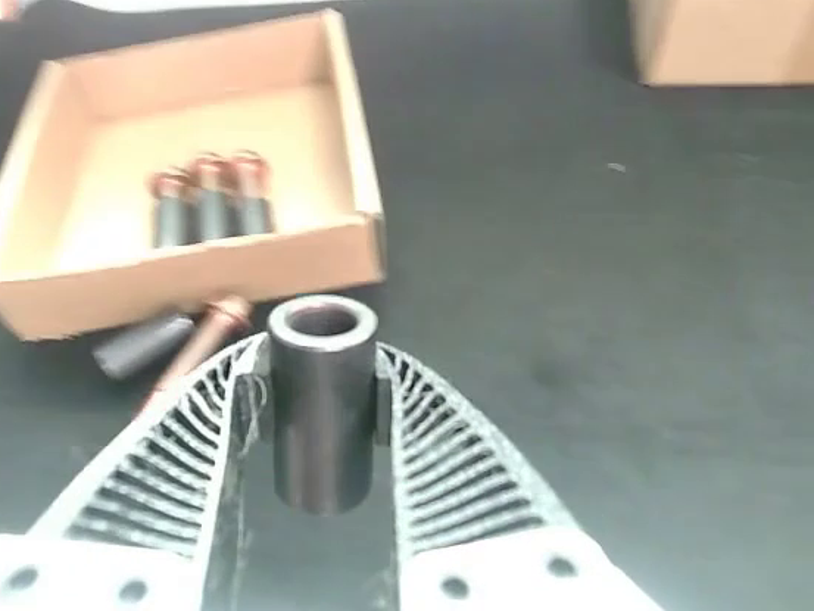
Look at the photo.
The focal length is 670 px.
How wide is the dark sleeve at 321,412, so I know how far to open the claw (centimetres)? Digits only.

1.9

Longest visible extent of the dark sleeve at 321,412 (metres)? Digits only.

0.042

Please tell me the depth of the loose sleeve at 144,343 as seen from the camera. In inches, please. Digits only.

10.2

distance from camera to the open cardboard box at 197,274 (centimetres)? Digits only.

25.5

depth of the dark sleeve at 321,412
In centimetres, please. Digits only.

12.0

